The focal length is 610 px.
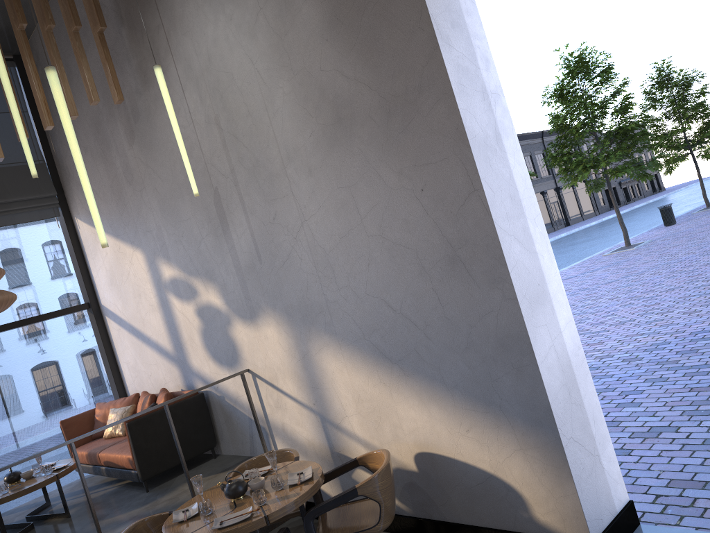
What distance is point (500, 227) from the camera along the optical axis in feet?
11.3

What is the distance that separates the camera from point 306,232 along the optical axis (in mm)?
4603

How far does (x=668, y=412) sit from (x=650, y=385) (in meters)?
0.88

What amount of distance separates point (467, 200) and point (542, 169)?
4830cm

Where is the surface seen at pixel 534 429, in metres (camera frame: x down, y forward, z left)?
(0.93, 3.52, -1.03)

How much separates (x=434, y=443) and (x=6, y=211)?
6.14 meters

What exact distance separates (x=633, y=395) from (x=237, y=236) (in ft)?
13.7

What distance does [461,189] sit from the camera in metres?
3.51

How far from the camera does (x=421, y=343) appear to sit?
13.1 feet

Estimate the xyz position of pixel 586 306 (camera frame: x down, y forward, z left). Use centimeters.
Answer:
(76, 1180, -445)

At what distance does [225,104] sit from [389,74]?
1793 millimetres

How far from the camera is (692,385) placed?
19.4 feet

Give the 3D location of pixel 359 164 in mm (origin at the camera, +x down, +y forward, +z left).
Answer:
(-673, 4046, -30)

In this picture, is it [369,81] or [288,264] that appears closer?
[369,81]

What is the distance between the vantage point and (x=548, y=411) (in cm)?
342

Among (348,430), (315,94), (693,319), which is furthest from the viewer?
(693,319)

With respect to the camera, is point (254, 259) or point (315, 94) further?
point (254, 259)

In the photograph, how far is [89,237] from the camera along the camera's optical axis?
7683 mm

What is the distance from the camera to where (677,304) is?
9.59 metres

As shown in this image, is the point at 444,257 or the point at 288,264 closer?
the point at 444,257

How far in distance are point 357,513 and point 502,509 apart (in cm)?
95

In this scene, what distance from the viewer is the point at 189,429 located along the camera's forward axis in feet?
20.1

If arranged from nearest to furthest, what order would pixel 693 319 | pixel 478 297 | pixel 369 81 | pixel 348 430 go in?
pixel 478 297, pixel 369 81, pixel 348 430, pixel 693 319
